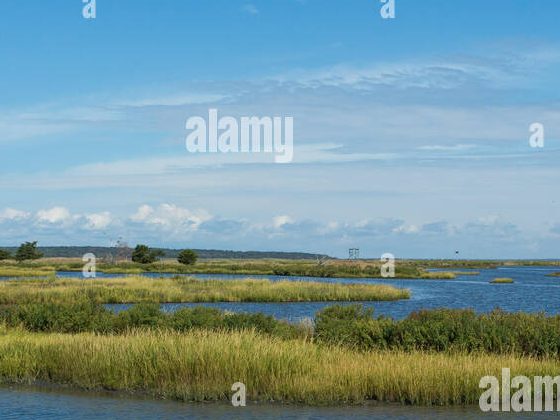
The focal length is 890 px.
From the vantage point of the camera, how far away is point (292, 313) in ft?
202

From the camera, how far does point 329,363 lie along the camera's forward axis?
1100 inches

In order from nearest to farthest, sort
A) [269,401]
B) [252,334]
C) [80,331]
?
[269,401] < [252,334] < [80,331]

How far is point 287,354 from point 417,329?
5.68 m

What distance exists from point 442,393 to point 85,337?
1360cm

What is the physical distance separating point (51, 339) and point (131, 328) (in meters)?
3.60

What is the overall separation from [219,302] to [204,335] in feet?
133

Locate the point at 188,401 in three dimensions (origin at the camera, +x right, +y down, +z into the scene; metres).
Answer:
(-2.77, 5.76, 26.81)

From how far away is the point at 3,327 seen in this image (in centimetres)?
3934

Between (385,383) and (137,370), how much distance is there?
26.0 feet

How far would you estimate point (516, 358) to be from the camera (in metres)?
28.8

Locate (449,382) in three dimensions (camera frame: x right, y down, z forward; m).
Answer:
(4.96, 5.07, 26.54)

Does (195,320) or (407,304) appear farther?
(407,304)

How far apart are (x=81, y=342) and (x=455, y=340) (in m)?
13.2

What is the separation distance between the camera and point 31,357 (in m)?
31.0

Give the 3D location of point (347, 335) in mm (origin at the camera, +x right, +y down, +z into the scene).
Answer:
(2421, 4539, 32327)

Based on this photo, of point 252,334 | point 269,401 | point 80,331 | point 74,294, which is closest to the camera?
point 269,401

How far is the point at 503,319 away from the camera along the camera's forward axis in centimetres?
3336

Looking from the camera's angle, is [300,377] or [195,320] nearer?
[300,377]

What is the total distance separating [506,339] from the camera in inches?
1207

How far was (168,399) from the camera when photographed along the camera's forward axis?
27153 millimetres

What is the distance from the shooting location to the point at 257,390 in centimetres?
2702

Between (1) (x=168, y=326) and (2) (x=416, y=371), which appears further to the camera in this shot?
(1) (x=168, y=326)
